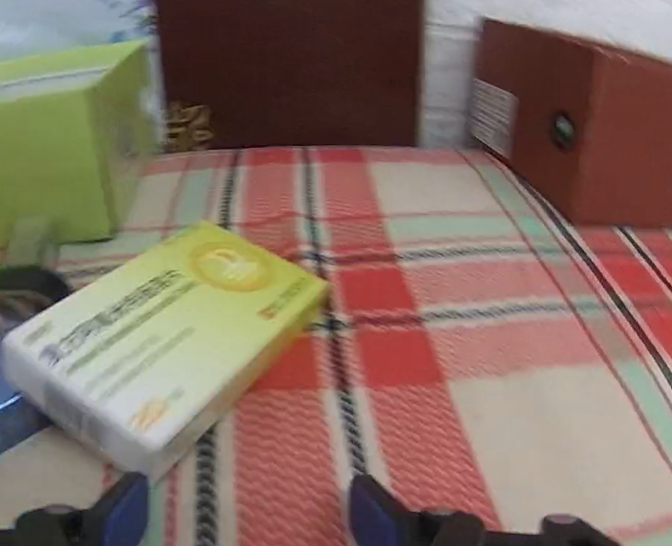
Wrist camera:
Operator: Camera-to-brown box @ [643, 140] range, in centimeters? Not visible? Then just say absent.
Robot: It's 30.6 centimetres away.
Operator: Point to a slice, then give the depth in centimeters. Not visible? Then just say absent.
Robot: absent
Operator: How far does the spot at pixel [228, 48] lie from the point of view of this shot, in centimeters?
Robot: The depth is 40.4 centimetres.
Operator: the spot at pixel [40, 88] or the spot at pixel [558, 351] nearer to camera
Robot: The spot at pixel [558, 351], I think.
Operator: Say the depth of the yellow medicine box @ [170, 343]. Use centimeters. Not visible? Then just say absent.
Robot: Somewhere near 17.9 centimetres.
